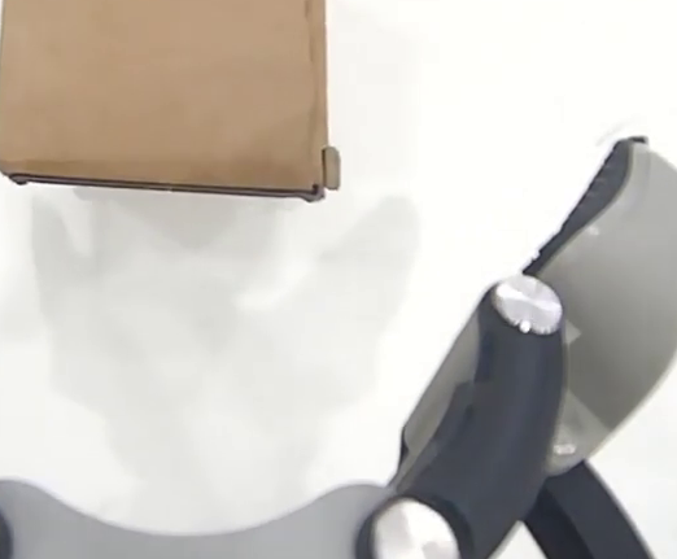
Out of the carton at (164,27) and the point at (206,371), the one further from the camera is the point at (206,371).
The camera's distance to the point at (208,477) is greater than its distance to the point at (205,110) by 10.6 cm.
The point at (406,326) is at a depth of 25.4 cm.
